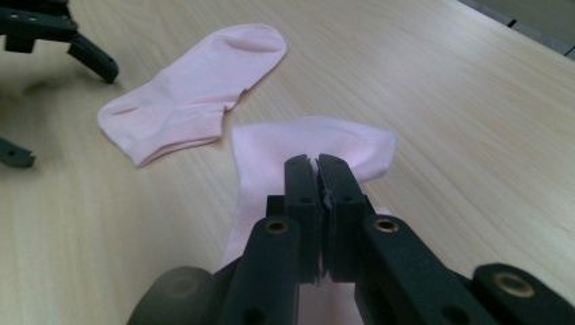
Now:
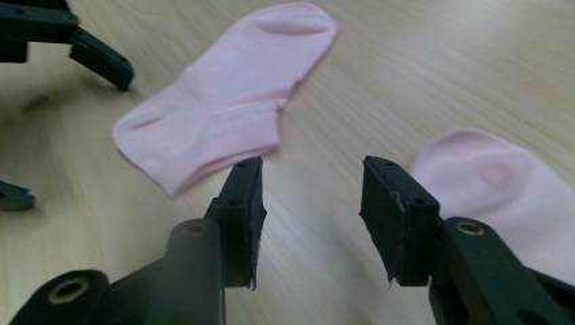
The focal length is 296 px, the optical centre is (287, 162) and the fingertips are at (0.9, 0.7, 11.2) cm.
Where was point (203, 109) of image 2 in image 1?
[169, 104]
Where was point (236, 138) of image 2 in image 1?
[190, 129]
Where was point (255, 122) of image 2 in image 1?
[206, 118]
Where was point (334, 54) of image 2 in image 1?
[280, 71]
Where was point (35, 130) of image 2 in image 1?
[35, 108]
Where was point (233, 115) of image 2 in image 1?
[191, 111]
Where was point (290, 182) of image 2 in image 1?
[225, 163]
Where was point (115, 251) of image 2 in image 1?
[92, 200]
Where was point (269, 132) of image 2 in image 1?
[215, 126]
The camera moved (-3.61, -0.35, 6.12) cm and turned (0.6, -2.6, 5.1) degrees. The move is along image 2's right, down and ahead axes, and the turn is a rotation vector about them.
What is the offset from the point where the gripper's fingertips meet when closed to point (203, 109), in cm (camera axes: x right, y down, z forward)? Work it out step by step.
In image 1: (169, 104)
Lens distortion: small
With the camera's turn undone = (169, 104) rotated by (-0.6, 2.6, -5.1) degrees = (180, 118)
Shift in x = 180 - 203 = -23 px
Pixels from centre = 180 - 287 = -107 px
Depth = (focal length * move right - pixels from centre * move ahead) / shift = (296 * (-3.61) - (-107) * 6.12) / (-23) = (-1068.56 - (-654.84)) / (-23) = -413.72 / (-23) = 18.0 cm
Right of the camera = (x - centre x) * depth / focal length = (203 - 287) * 18.0 / 296 = -5.1 cm
Down from the camera = (y - centre y) * depth / focal length = (109 - 162) * 18.0 / 296 = -3.2 cm
Offset = (right, down, depth) - fingertips = (-5.1, -3.2, 18.0) - (0.9, 0.7, 11.2) = (-6.0, -3.9, 6.8) cm
Between the fingers? no
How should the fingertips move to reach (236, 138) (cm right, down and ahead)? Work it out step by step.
In image 1: (190, 129)
Lens distortion: small
With the camera's turn undone = (190, 129) rotated by (-0.6, 2.6, -5.1) degrees = (202, 141)
Shift in x = 202 - 236 = -34 px
Pixels from centre = 202 - 287 = -85 px
Depth = (focal length * move right - pixels from centre * move ahead) / shift = (296 * (-3.61) - (-85) * 6.12) / (-34) = (-1068.56 - (-520.2)) / (-34) = -548.36 / (-34) = 16.1 cm
Right of the camera = (x - centre x) * depth / focal length = (236 - 287) * 16.1 / 296 = -2.8 cm
Down from the camera = (y - centre y) * depth / focal length = (138 - 162) * 16.1 / 296 = -1.3 cm
Offset = (right, down, depth) - fingertips = (-2.8, -1.3, 16.1) - (0.9, 0.7, 11.2) = (-3.7, -2.0, 4.9) cm
Between the fingers? no
